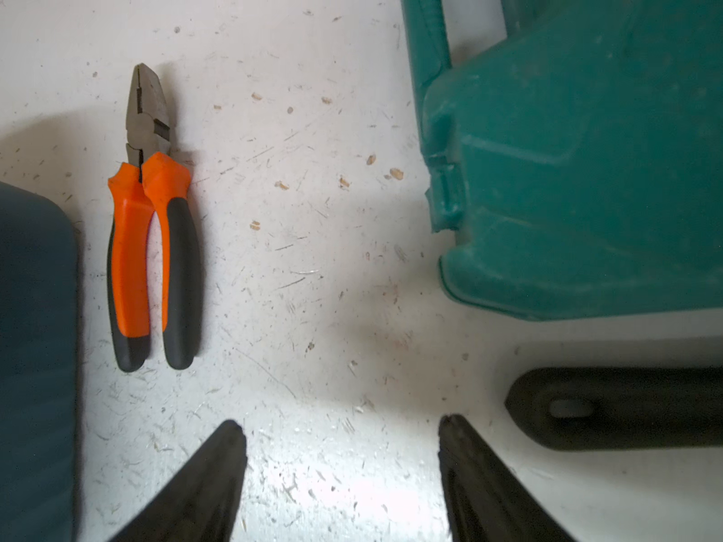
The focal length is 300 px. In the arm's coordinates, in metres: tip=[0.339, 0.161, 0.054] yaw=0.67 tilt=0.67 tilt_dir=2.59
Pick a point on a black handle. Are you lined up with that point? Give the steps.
Black handle: at (647, 408)
Where the gripper would land if lowered straight down: (373, 403)
Error right in the picture ≈ 0.094 m
Error up in the picture ≈ 0.008 m
Picture right, in the arm's axes = (cos(yaw), sin(yaw)) = (cos(0.67), sin(0.67)) = (0.784, 0.621)
Picture up, in the arm's axes = (-sin(yaw), cos(yaw)) = (-0.621, 0.784)
Move = error right · picture right + error up · picture up = 0.094 · (0.784, 0.621) + 0.008 · (-0.621, 0.784) = (0.069, 0.065) m
Target = tip + move = (0.339, 0.161) + (0.069, 0.065) = (0.408, 0.226) m
Distance to move = √(0.069² + 0.065²) = 0.095 m
Lined up (within 0.02 m)? 0.095 ≥ 0.02, so no
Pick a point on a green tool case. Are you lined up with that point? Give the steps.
Green tool case: at (600, 164)
Where the gripper would land if lowered straight down: (373, 403)
Error right in the picture ≈ 0.068 m
Error up in the picture ≈ 0.073 m
Picture right, in the arm's axes = (cos(yaw), sin(yaw)) = (cos(0.67), sin(0.67)) = (0.784, 0.621)
Picture up, in the arm's axes = (-sin(yaw), cos(yaw)) = (-0.621, 0.784)
Move = error right · picture right + error up · picture up = 0.068 · (0.784, 0.621) + 0.073 · (-0.621, 0.784) = (0.008, 0.099) m
Target = tip + move = (0.339, 0.161) + (0.008, 0.099) = (0.347, 0.260) m
Distance to move = √(0.008² + 0.099²) = 0.099 m
Lined up (within 0.02 m)? 0.099 ≥ 0.02, so no
